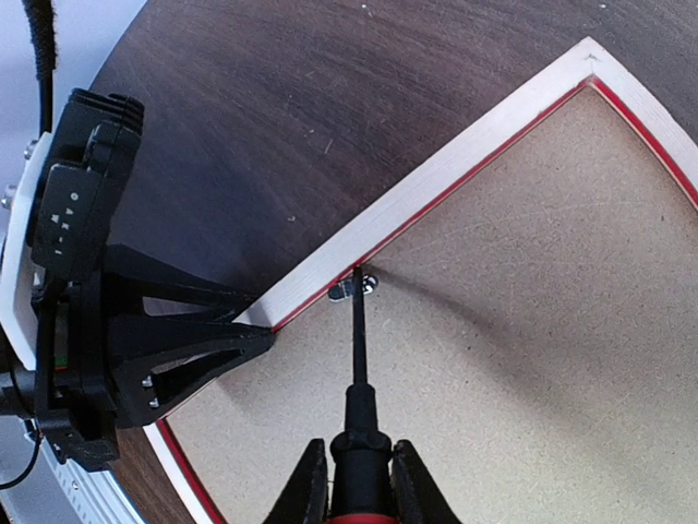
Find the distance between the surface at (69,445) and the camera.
0.09 metres or so.

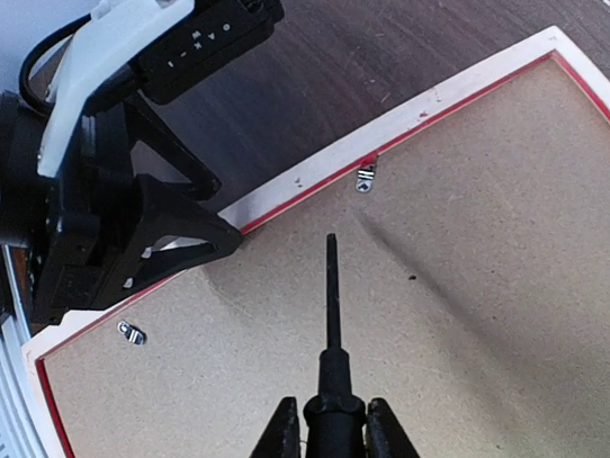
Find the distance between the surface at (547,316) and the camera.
0.16 metres or so.

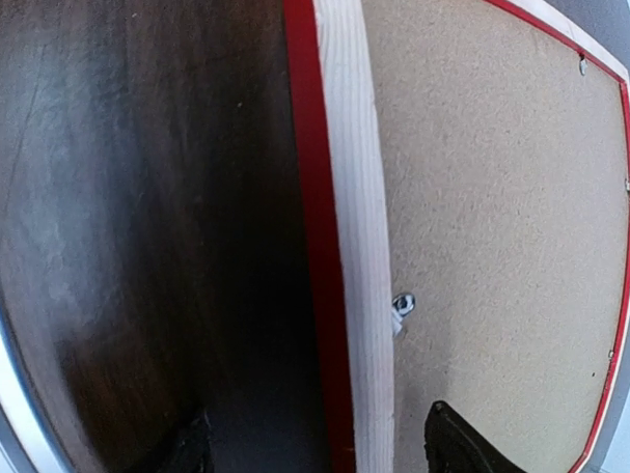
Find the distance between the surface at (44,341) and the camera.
0.07 metres or so.

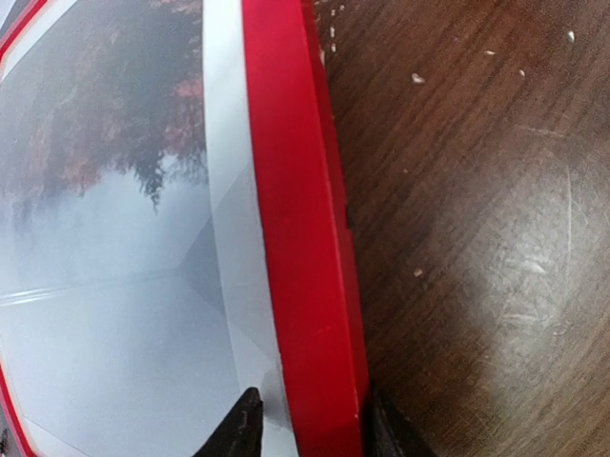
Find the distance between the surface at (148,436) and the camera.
0.12 metres or so.

